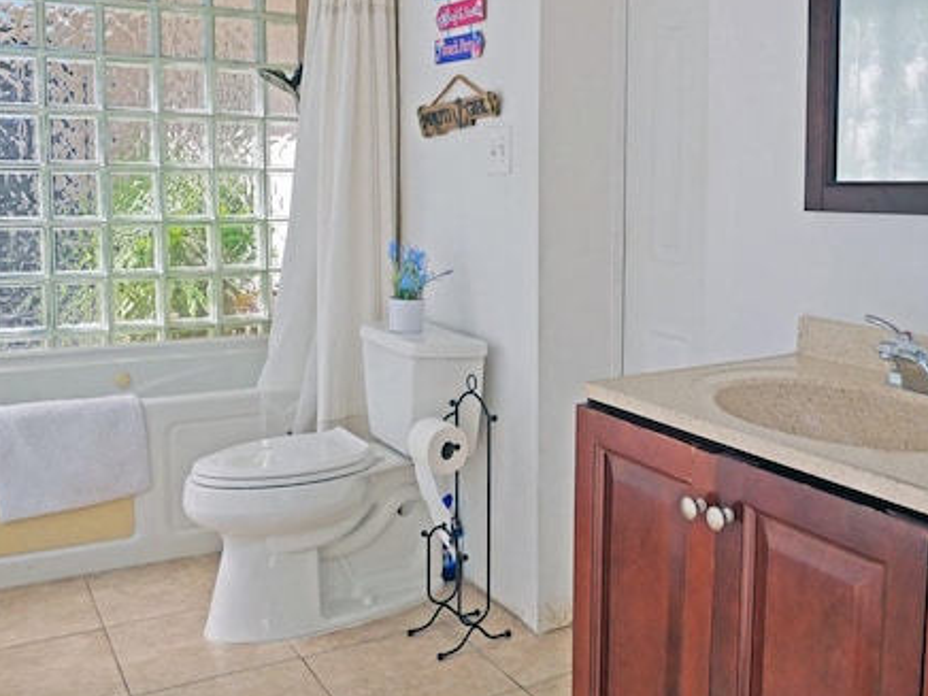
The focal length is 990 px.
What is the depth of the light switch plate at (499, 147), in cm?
264.5
